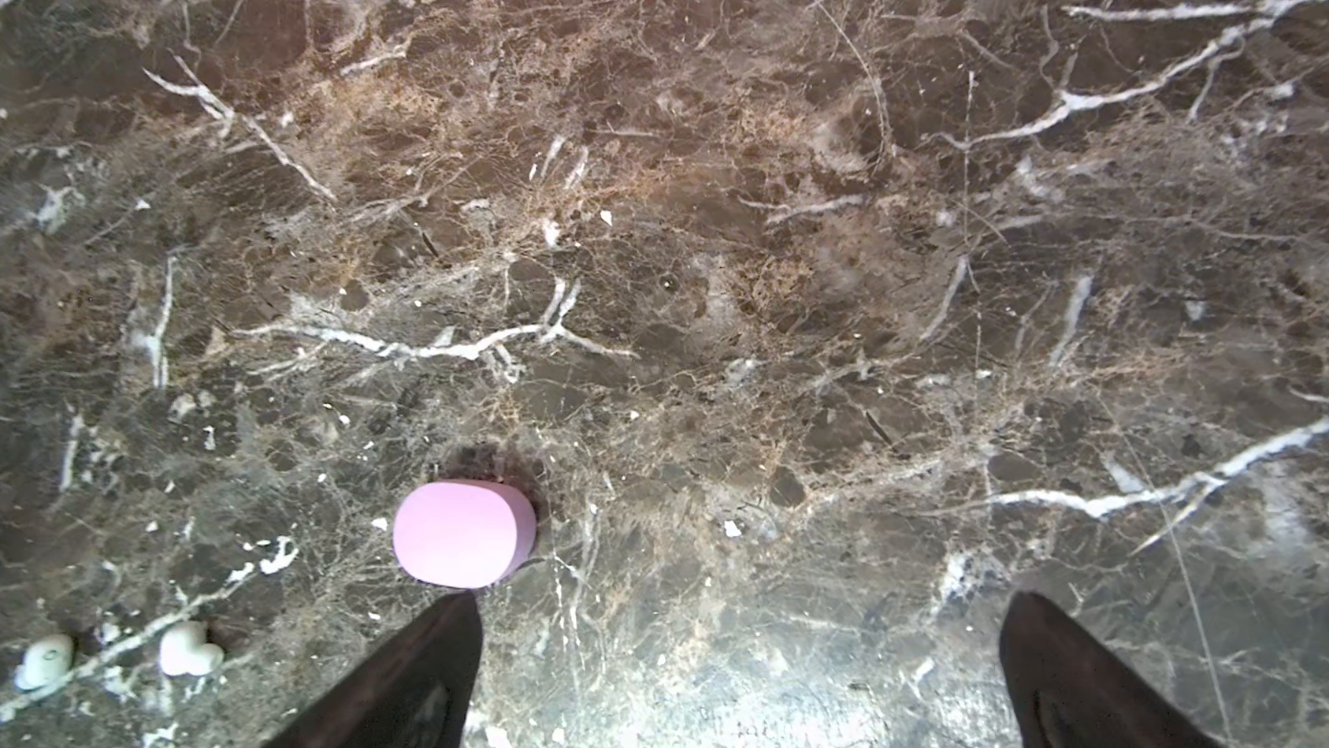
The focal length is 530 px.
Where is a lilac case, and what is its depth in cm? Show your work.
Position in the image: (464, 532)
Opposite edges: (392, 532), (536, 536)
Span in the image = sqrt((536 - 392)^2 + (536 - 532)^2) = 144 px
Physical span: about 6.3 cm
Distance from the camera = focal length * physical span / span in the image = 530 * 6.3 / 144 = 23.2 cm
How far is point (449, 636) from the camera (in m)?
0.085
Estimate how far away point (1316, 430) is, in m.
0.218
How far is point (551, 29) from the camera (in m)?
0.299
